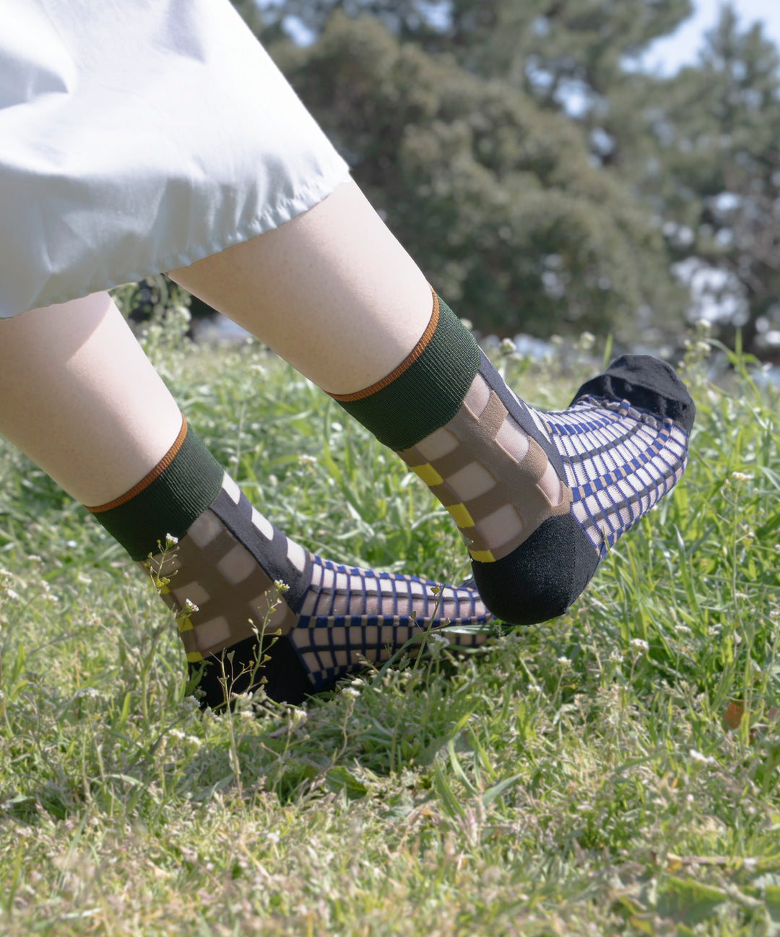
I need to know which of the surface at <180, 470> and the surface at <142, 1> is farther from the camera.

surface at <180, 470>

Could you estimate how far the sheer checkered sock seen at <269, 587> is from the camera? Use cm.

92.0

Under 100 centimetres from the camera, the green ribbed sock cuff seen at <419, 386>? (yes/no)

yes

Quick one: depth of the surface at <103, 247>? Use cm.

71.9

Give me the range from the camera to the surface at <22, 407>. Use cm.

82.6

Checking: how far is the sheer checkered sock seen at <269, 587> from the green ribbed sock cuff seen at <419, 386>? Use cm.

20.5

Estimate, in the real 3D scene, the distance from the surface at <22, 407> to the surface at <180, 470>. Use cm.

11.7

